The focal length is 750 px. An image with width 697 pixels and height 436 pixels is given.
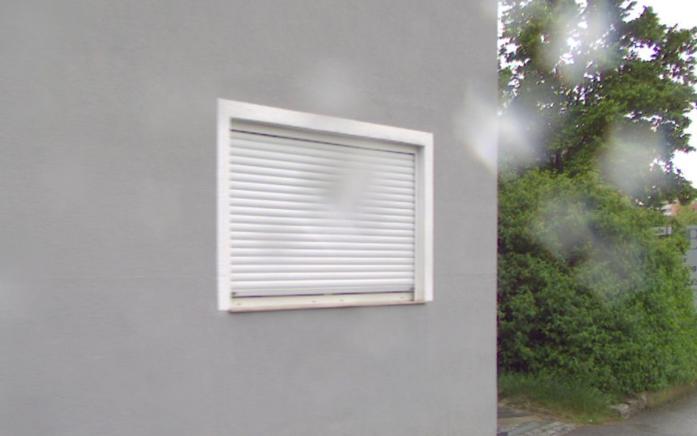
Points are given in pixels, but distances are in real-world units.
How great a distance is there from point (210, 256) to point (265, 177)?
77cm

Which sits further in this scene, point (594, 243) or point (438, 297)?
point (594, 243)

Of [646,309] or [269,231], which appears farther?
[646,309]

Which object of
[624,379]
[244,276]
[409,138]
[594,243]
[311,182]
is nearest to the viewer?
[244,276]

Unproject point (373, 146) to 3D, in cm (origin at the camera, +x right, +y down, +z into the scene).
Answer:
(17, -54, 620)

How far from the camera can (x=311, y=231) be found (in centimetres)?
569

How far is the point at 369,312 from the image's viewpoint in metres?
5.95

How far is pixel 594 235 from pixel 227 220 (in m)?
8.61

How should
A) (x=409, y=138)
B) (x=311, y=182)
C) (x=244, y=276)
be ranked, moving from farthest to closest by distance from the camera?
(x=409, y=138)
(x=311, y=182)
(x=244, y=276)

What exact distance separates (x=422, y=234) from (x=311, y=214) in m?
1.26

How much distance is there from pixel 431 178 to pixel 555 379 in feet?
16.1

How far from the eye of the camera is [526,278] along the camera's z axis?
1175 centimetres

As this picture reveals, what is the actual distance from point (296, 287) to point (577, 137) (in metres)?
15.2

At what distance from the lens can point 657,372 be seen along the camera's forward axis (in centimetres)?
1122

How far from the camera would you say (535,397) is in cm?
1018

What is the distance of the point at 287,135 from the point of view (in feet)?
18.2

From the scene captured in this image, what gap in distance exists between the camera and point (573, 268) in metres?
11.6

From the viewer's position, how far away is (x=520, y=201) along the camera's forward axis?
40.5 feet

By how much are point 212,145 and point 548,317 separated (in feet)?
24.7

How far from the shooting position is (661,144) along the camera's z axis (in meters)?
19.3

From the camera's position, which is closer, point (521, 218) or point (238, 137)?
point (238, 137)

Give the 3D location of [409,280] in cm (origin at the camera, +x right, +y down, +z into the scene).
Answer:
(49, 51, 646)

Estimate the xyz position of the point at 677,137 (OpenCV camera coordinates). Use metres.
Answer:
(8.01, -1.83, 21.10)
